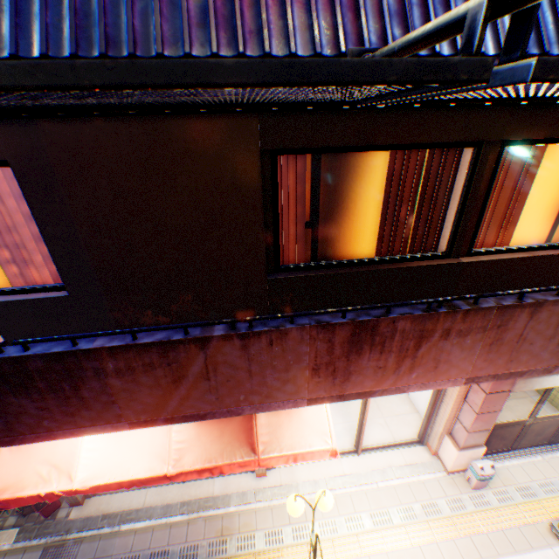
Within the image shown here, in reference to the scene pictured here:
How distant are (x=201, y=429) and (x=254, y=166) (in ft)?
13.1

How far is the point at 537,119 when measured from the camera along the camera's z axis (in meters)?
3.38

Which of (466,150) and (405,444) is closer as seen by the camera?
(466,150)

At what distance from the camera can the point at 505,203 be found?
168 inches

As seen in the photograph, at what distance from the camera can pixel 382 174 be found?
4.09 metres

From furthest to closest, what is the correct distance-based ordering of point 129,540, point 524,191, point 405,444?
1. point 405,444
2. point 129,540
3. point 524,191

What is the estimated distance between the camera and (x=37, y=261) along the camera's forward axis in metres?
3.74

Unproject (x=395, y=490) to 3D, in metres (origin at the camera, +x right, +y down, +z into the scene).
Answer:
(2.55, 4.65, 6.17)

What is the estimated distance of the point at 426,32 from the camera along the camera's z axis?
121cm

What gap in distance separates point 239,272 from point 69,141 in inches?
90.3

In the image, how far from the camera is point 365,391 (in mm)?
3340

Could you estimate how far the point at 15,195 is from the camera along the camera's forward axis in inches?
131

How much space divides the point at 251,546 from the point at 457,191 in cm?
726

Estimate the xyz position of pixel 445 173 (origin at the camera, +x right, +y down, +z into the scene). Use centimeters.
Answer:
(232, -149, 392)

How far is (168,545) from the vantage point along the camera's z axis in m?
5.45

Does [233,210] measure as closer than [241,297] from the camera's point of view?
Yes

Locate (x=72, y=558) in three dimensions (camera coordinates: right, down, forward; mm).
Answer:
(-3935, 5316, 5324)

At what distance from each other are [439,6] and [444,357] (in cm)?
317

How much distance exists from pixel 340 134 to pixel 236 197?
1394mm

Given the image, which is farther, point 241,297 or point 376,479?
point 376,479

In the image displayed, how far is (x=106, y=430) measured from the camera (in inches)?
121

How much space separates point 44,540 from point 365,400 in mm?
7039

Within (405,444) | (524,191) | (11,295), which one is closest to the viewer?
(11,295)
